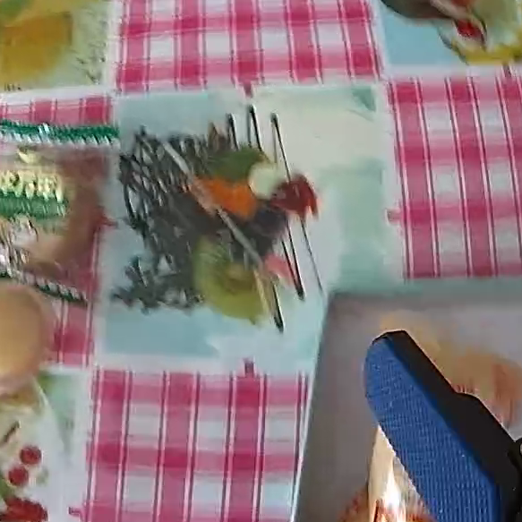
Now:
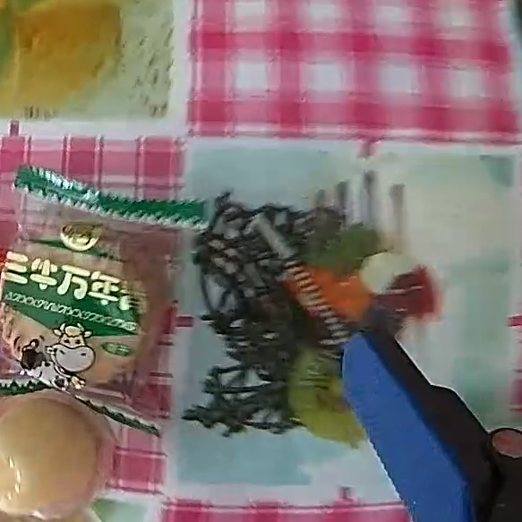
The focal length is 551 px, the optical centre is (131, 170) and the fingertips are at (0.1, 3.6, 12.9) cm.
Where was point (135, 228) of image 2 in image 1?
[75, 156]
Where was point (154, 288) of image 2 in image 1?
[86, 195]
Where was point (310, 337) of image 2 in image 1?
[210, 231]
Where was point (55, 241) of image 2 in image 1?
[15, 158]
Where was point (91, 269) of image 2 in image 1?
[38, 173]
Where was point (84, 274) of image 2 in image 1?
[33, 177]
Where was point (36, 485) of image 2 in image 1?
out of view
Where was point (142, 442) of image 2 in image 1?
[77, 320]
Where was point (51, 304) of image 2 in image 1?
[9, 202]
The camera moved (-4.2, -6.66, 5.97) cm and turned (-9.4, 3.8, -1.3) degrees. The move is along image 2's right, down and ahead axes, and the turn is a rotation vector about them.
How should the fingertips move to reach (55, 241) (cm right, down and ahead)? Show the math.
In image 1: (15, 158)
Lens distortion: small
Without the rotation = (15, 158) rotated by (9.4, -3.8, 1.3) degrees = (-25, 62)
Disparity in y = 62 - 241 = -179 px
Pixels from centre = 62 - 170 = -108 px
Depth = (focal length × move down - pixels from centre × move ahead) / disparity = (551 × (-6.66) - (-108) × 5.97) / (-179) = (-3669.66 - (-644.76)) / (-179) = -3024.9 / (-179) = 16.9 cm
Right of the camera = (x - centre x) × depth / focal length = (55 - 131) × 16.9 / 551 = -2.3 cm
Down from the camera = (y - centre y) × depth / focal length = (241 - 170) × 16.9 / 551 = 2.2 cm
From the fingertips = (right, down, depth) - fingertips = (-2.3, 2.2, 16.9) - (0.1, 3.6, 12.9) = (-2.4, -1.4, 4.0) cm
Between the fingers? no
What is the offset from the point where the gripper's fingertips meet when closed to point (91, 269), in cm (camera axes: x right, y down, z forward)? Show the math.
In image 1: (38, 173)
Lens distortion: small
Without the rotation = (38, 173) rotated by (9.4, -3.8, 1.3) degrees = (-1, 79)
Disparity in y = 79 - 269 = -190 px
Pixels from centre = 79 - 170 = -91 px
Depth = (focal length × move down - pixels from centre × move ahead) / disparity = (551 × (-6.66) - (-91) × 5.97) / (-190) = (-3669.66 - (-543.27)) / (-190) = -3126.39 / (-190) = 16.5 cm
Right of the camera = (x - centre x) × depth / focal length = (91 - 131) × 16.5 / 551 = -1.2 cm
Down from the camera = (y - centre y) × depth / focal length = (269 - 170) × 16.5 / 551 = 3.0 cm
From the fingertips = (right, down, depth) - fingertips = (-1.2, 3.0, 16.5) - (0.1, 3.6, 12.9) = (-1.3, -0.6, 3.6) cm
Between the fingers? no
